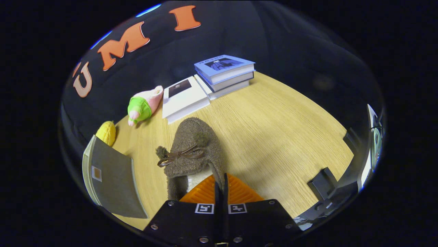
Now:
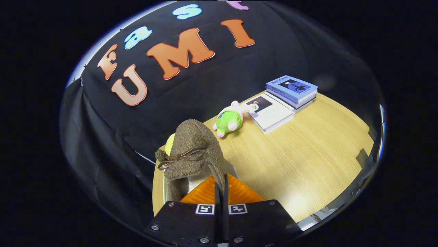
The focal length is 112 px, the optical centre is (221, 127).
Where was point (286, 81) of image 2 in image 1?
[217, 60]
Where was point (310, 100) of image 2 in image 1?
[241, 80]
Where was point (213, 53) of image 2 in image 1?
[147, 40]
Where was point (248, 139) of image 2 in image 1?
[153, 128]
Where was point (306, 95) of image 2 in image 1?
[229, 72]
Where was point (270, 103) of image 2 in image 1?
[189, 86]
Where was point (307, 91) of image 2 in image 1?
[232, 68]
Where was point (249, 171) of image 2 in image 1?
[141, 168]
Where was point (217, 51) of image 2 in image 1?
[152, 37]
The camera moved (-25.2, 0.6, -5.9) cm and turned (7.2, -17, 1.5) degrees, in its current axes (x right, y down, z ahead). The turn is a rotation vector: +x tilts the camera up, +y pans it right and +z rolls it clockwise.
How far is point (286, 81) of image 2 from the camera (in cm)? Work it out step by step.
Match in image 1: (217, 60)
Lens distortion: too large to triangulate
Depth by eye ≈ 47.9 cm
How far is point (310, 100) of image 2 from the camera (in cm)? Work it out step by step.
Match in image 1: (241, 80)
Lens distortion: too large to triangulate
Depth by eye ≈ 38.7 cm
